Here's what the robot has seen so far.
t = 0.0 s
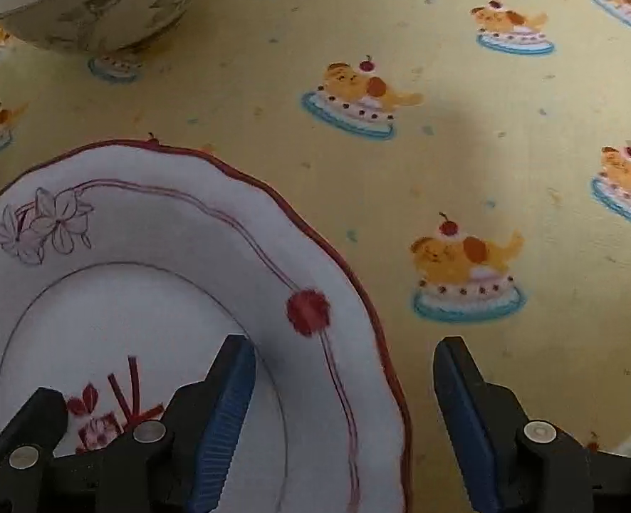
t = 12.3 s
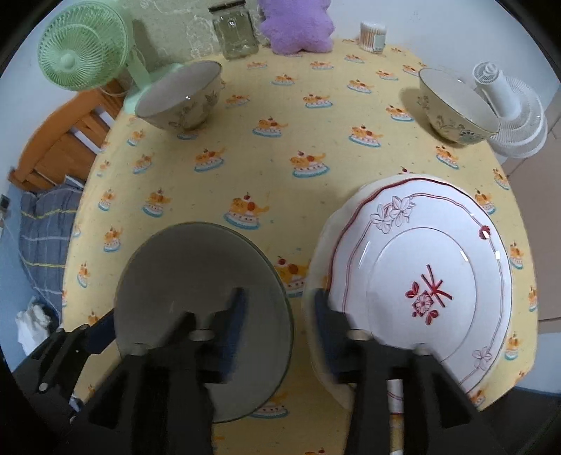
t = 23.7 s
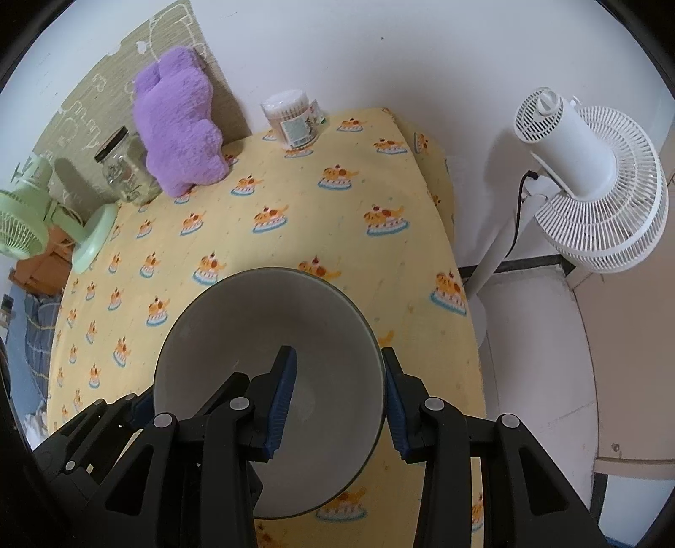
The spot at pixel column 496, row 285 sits 0.88 m from the camera.
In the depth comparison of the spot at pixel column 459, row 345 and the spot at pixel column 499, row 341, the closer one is the spot at pixel column 459, row 345.
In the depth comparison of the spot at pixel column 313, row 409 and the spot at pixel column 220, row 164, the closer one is the spot at pixel column 313, row 409.
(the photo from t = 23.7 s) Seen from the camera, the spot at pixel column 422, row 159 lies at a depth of 0.39 m.
